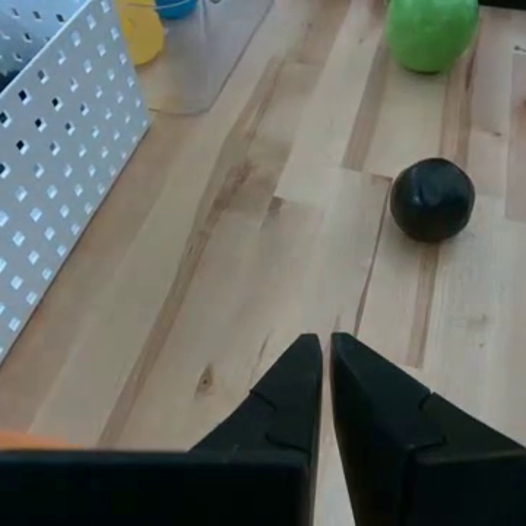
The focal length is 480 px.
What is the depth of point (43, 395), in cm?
29.0
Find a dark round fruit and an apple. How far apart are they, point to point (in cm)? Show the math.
Dark round fruit: at (431, 189), depth ~ 31.1 cm
Apple: at (428, 24), depth ~ 40.2 cm
Difference in the image plane ~ 15.9 cm
Depth difference = 40.2 - 31.1 = 9.1 cm
Straight-line distance = sqrt(difference in the image plane**2 + depth difference**2) = sqrt(15.9**2 + 9.1**2) = 18.3 cm
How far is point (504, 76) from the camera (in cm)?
44.5
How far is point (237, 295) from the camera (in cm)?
32.5
